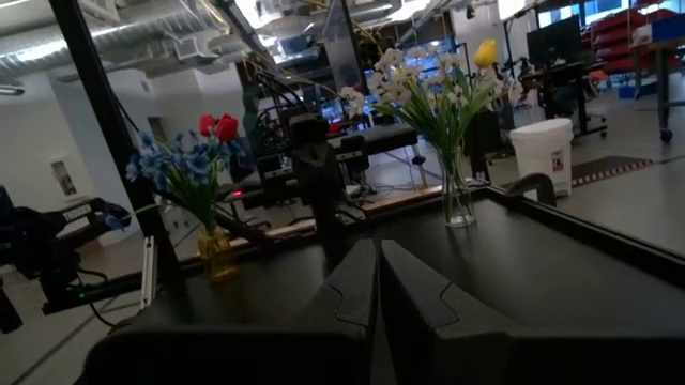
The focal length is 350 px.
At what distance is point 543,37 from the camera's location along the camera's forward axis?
4117mm

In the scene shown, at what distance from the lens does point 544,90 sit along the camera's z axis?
426.9 cm

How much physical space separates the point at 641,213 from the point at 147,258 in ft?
8.99

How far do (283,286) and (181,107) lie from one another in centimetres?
568.9

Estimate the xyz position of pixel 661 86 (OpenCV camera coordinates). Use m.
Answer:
(3.183, -1.071, 3.434)

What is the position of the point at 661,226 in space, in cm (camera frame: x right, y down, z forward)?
(185.2, 19.6, 199.7)

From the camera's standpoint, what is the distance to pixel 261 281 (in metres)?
0.62

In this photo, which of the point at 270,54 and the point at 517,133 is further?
the point at 270,54

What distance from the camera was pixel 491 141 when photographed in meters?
4.50

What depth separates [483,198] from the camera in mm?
763

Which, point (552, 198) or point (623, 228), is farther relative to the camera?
point (623, 228)

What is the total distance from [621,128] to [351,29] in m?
4.59

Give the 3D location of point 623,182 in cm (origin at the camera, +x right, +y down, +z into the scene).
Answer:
(222.1, -8.2, 272.5)

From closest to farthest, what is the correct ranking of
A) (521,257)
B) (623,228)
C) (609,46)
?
(521,257), (623,228), (609,46)

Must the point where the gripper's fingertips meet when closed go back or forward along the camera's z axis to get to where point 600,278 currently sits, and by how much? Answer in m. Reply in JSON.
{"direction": "forward", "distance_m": 0.288}

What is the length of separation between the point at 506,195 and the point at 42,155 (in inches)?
235.70

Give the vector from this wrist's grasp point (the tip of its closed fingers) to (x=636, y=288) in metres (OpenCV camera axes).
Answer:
(0.302, 0.084, 0.258)

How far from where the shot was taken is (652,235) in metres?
1.93

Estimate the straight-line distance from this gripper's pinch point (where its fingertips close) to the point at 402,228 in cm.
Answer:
61.4

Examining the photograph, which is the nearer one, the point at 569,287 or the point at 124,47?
the point at 569,287

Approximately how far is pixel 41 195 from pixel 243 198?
16.647 feet

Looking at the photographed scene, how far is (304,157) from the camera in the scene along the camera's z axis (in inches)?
22.65

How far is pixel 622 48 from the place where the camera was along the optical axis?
4135 millimetres

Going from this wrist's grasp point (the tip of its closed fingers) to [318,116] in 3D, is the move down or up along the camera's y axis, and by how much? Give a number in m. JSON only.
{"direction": "up", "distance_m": 0.154}

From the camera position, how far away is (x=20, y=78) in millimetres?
4522

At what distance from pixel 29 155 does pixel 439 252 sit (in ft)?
19.57

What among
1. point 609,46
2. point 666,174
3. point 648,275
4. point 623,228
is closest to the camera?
point 648,275
